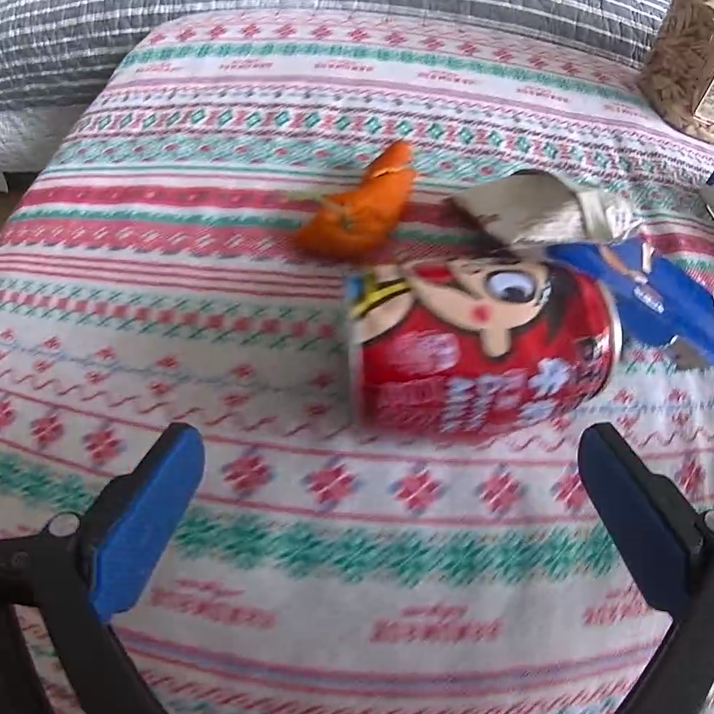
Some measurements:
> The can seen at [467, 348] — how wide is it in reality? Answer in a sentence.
It's about 2.2 inches across.
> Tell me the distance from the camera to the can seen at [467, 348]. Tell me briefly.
Estimated at 4.7 inches.
